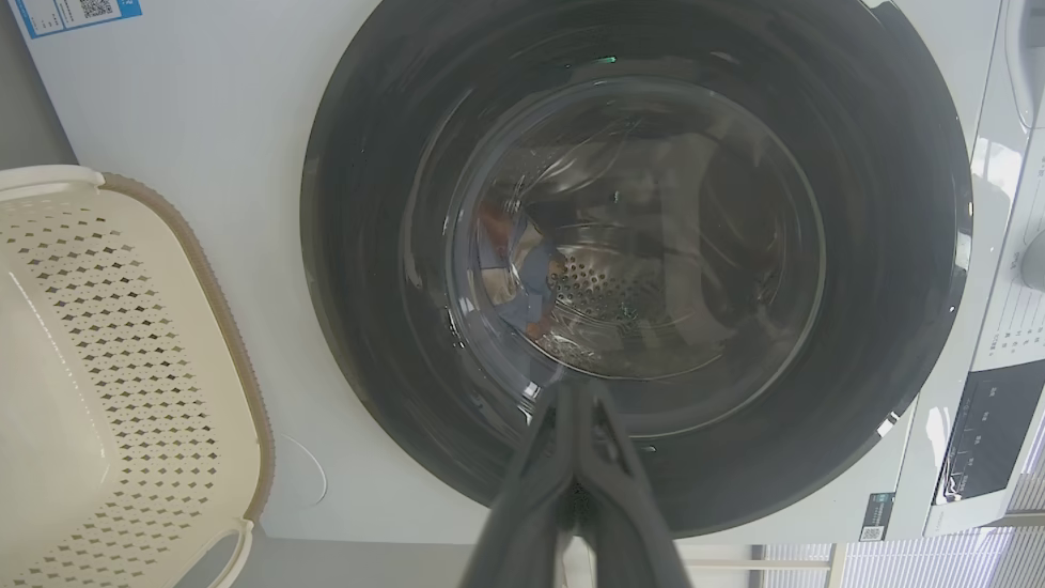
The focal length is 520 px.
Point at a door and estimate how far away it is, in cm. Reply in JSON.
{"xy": [867, 195], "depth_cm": 33.9}
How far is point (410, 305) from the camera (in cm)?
40.0
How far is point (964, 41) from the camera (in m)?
0.31
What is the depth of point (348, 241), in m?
0.37
